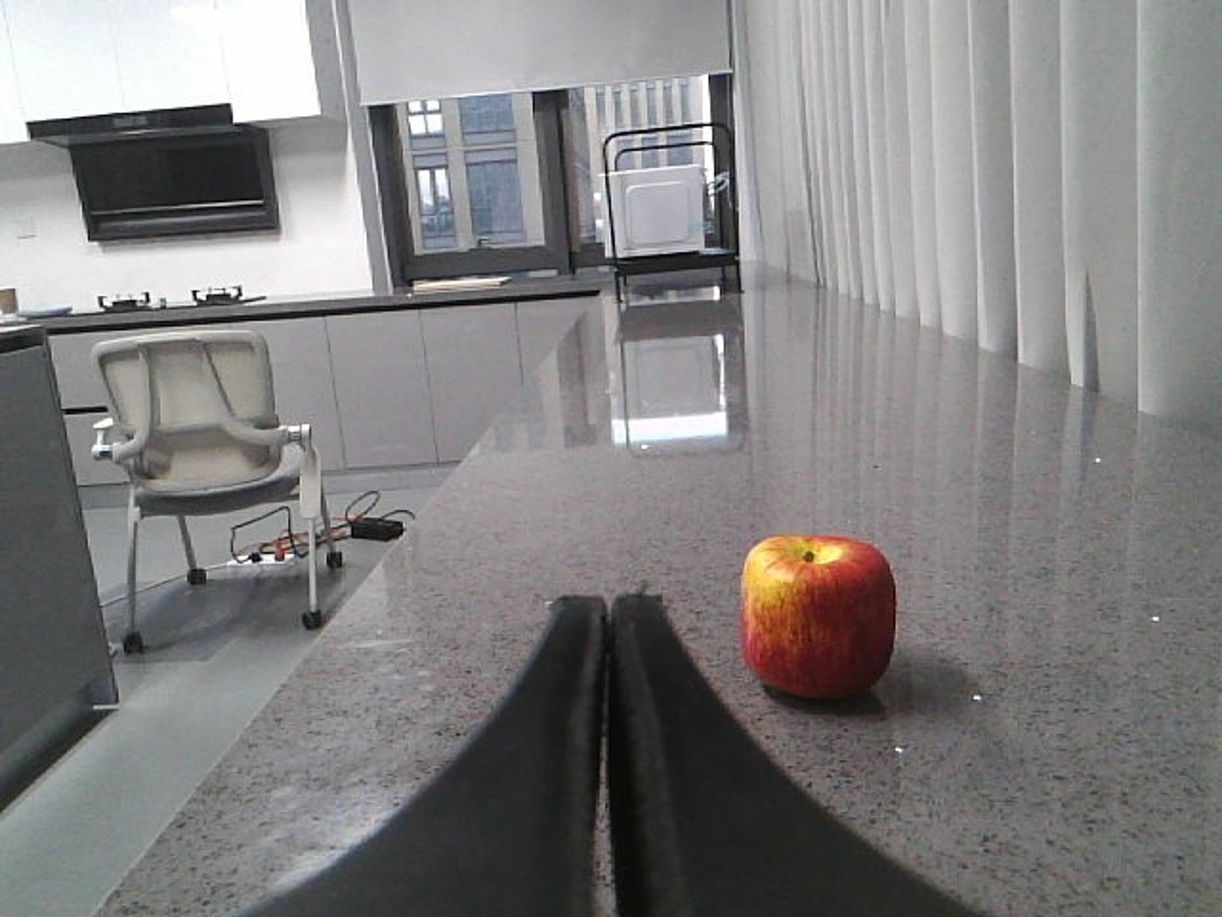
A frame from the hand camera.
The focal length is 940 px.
How far off is the apple seen at (816, 591) from whoever took this picture? I need it in cm. Digits only.
=> 38.5
Before I do anything, I need to know how wide the apple seen at (816, 591) is. I need it in cm. Digits only.
=> 6.3
